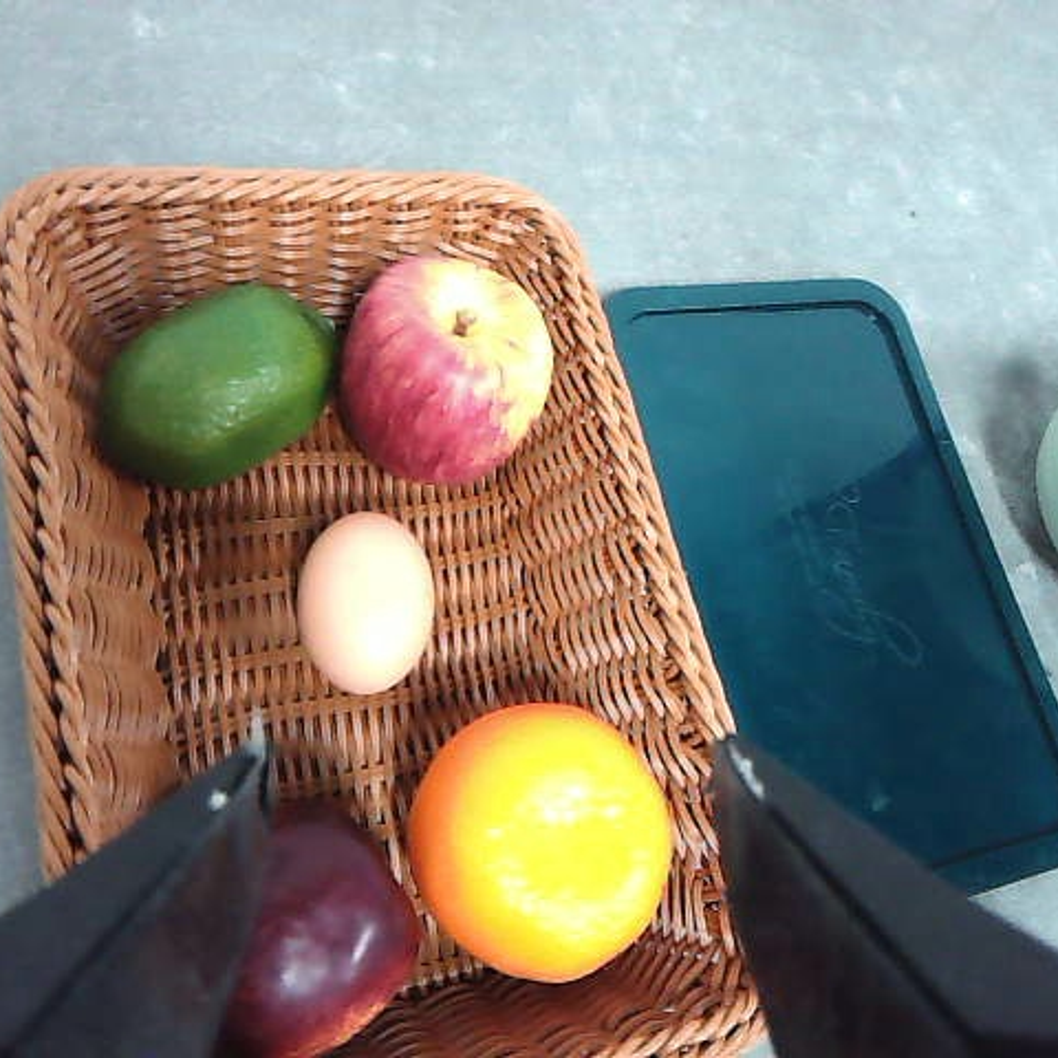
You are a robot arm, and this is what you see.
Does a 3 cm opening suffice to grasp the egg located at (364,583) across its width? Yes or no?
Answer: No.
